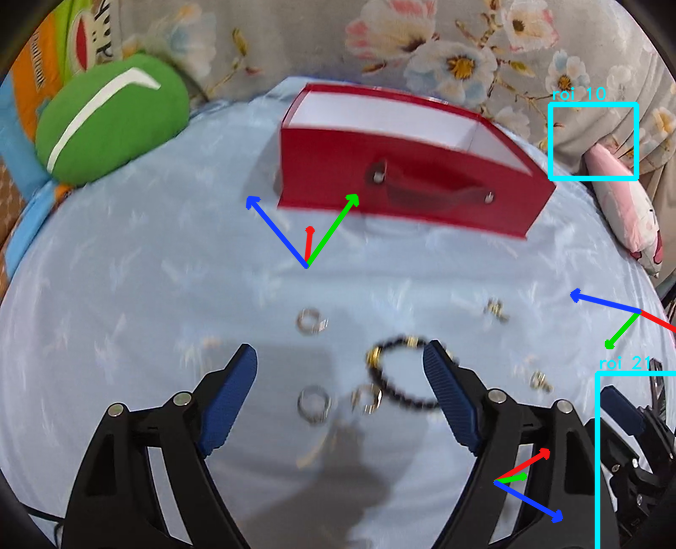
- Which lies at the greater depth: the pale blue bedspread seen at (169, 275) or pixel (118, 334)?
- the pale blue bedspread seen at (169, 275)
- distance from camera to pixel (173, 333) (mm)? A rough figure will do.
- 164 mm
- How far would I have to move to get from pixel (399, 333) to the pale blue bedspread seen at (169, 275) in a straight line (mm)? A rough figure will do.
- 199 mm
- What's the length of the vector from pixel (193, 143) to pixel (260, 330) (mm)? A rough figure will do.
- 359 mm
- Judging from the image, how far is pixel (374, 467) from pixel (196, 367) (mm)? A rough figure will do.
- 134 mm
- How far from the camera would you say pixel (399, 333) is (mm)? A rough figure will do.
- 186 mm
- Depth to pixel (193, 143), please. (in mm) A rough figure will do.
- 346 mm
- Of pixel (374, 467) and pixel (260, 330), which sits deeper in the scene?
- pixel (260, 330)
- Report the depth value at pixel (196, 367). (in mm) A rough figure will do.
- 153 mm
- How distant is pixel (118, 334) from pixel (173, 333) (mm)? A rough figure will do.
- 57 mm
